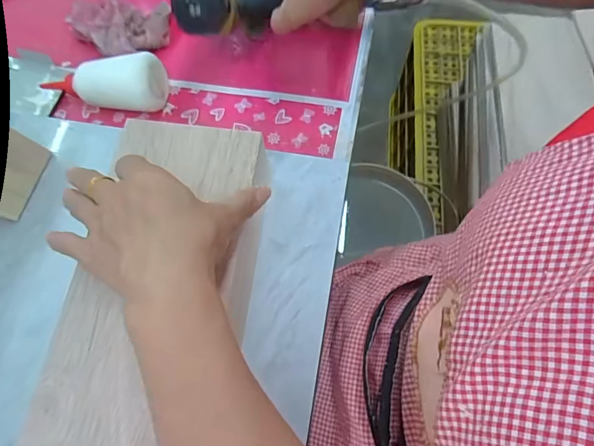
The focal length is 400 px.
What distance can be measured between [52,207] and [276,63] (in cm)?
32.6

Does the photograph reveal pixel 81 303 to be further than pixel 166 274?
Yes

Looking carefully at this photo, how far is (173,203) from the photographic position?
0.25m

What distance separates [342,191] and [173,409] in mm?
298

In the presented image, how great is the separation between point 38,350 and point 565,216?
0.43 m

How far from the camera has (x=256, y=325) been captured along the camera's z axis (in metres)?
0.38

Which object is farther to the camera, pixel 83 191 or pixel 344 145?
pixel 344 145

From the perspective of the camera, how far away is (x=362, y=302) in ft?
1.33

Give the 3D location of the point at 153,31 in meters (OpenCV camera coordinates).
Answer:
(-0.190, -0.254, 0.526)

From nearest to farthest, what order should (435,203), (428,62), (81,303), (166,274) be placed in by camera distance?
(166,274), (81,303), (435,203), (428,62)

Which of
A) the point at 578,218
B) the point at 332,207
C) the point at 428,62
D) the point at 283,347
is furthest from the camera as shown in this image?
the point at 428,62

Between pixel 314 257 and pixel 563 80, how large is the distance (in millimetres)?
442

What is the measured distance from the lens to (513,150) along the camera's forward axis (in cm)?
60.0

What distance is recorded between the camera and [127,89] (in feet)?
1.47

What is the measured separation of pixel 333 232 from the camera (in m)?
0.42

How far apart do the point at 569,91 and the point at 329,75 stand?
33.9cm

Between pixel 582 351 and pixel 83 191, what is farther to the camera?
pixel 83 191

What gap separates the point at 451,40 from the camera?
3.281 ft

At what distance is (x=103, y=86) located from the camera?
0.45 meters

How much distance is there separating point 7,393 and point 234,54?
0.45 meters

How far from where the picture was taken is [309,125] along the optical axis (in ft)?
1.55

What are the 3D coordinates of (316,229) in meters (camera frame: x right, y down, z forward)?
(0.021, 0.007, 0.415)

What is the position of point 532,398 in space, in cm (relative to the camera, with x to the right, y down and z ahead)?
(9.2, 6.9, 15.5)
